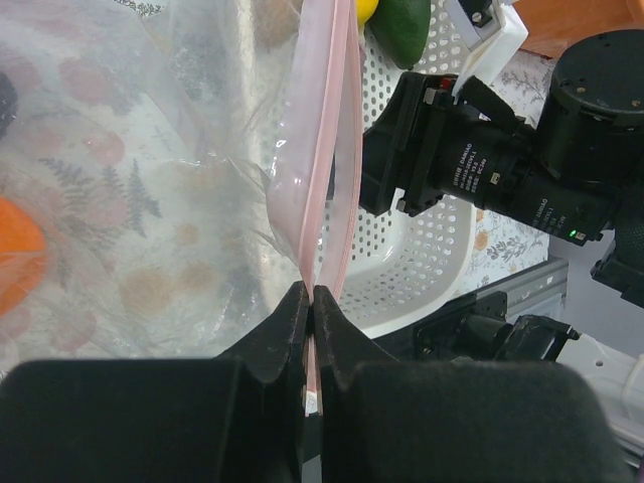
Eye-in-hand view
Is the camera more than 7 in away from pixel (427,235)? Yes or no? Yes
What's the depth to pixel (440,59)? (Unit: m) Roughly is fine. Around 0.39 m
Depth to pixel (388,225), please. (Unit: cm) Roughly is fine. Around 45 cm
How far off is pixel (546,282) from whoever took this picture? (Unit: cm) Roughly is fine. Around 69 cm
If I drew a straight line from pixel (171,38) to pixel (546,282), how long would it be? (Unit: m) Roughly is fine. Around 0.68 m
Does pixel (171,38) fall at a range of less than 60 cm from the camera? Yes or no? Yes
